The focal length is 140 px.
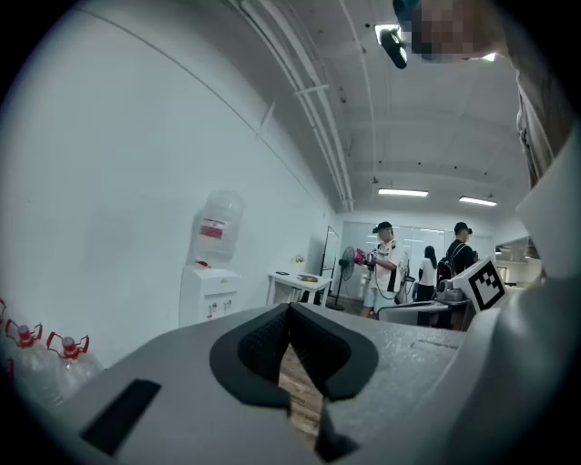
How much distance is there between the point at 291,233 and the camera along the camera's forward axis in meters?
2.070

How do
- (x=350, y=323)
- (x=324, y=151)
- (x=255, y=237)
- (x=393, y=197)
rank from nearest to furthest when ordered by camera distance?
(x=350, y=323) → (x=255, y=237) → (x=324, y=151) → (x=393, y=197)

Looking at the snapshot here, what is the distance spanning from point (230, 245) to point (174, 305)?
0.597 m

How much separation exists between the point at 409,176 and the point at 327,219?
264.8cm

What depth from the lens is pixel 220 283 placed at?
2.414ft

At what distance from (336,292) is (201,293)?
371.2 centimetres

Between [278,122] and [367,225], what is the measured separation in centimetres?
389.7

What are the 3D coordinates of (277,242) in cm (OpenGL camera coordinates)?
(-17.0, -12.9, -175.5)

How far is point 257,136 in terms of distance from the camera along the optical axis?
1257 mm

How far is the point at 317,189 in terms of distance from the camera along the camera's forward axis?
2878 millimetres

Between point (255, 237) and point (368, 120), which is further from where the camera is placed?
point (368, 120)

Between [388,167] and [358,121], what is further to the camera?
[388,167]

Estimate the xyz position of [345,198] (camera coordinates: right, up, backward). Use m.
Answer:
(1.529, 0.937, -3.619)

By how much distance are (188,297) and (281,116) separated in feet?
7.340

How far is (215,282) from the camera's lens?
70.6 cm

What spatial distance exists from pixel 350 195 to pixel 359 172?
30.11 inches

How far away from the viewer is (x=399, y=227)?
3.608 metres

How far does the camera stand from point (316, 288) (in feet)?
4.504

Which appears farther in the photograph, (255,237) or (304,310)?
(255,237)

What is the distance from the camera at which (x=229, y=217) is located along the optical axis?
31.85 inches

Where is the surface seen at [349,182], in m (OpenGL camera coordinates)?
(1.335, 1.140, -2.893)

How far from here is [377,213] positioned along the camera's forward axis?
13.186ft

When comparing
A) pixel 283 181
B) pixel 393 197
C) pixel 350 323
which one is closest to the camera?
pixel 350 323
